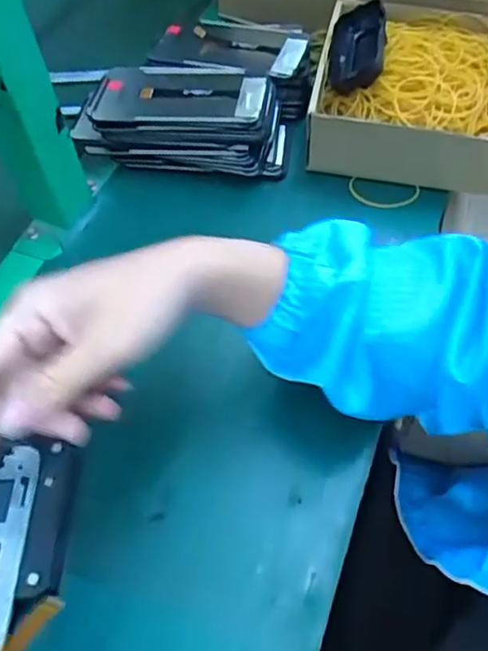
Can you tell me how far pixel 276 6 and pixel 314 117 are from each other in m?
0.272

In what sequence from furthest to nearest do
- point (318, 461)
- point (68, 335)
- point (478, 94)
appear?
point (478, 94) > point (318, 461) > point (68, 335)

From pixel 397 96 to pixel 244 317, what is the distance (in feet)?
0.923

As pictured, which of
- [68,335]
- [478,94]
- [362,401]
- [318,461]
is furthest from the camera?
[478,94]

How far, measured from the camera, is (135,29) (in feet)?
3.158

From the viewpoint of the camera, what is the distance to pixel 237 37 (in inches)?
24.07

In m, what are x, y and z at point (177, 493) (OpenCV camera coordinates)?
(-0.042, 0.108, 0.431)

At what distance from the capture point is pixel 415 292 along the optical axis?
381mm

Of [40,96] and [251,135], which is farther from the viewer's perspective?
[251,135]

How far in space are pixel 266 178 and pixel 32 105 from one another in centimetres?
22.0

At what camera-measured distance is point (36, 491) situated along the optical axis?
42.2 centimetres

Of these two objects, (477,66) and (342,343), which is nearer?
(342,343)

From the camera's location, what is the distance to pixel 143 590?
0.410 metres

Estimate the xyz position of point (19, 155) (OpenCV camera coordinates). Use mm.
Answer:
(-176, -136, 487)

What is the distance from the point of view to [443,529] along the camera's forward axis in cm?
48.2

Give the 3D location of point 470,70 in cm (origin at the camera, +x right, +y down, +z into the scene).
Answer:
(21.4, -24.0, 54.8)

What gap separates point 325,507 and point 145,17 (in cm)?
83.3

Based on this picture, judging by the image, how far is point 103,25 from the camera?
3.149 ft

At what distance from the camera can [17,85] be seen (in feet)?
1.410

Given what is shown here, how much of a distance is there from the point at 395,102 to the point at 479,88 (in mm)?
87

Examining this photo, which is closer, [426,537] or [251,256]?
[251,256]

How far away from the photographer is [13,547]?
40.6cm

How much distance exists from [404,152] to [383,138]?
0.080 feet
